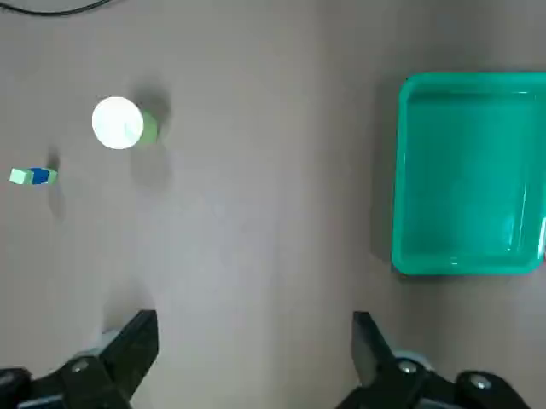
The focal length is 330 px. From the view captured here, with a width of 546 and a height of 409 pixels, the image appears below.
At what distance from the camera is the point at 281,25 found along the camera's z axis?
0.54 metres

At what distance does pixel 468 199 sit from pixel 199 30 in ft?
1.77

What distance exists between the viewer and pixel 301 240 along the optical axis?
58.7 cm

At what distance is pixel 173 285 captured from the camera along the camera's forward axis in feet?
1.97

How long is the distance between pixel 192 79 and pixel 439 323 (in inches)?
24.28

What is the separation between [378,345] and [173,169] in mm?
522

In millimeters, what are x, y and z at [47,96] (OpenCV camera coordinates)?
(-387, -192, 558)

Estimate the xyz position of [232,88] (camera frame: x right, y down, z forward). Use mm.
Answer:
(-70, -203, 553)

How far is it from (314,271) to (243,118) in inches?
11.64

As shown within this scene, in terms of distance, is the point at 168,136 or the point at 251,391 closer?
the point at 168,136

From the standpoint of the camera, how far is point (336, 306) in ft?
1.98

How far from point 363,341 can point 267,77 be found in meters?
0.51

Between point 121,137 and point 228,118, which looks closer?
point 121,137

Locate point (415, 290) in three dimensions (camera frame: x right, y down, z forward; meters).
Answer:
(0.254, 0.147, 0.597)

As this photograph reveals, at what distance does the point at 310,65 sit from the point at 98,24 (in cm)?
35.7

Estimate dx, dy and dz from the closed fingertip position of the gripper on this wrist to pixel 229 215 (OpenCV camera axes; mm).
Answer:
(-71, -40, 427)

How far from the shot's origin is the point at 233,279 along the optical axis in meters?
0.60

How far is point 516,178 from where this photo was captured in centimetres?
56.4

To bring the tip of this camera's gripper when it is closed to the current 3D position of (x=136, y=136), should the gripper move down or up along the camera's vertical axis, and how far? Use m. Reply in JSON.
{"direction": "up", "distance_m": 0.155}

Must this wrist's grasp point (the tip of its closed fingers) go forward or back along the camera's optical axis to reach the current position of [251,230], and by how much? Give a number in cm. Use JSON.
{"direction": "forward", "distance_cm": 43.0}

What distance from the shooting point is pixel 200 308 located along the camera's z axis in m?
0.61

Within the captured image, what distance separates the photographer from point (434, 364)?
61.3 centimetres

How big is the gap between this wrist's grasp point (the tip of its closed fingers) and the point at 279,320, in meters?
0.48

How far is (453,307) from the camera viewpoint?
1.969 ft

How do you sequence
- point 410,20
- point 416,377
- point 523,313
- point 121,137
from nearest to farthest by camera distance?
point 416,377
point 121,137
point 410,20
point 523,313

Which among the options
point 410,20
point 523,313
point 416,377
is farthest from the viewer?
point 523,313

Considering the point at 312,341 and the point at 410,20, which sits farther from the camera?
the point at 312,341
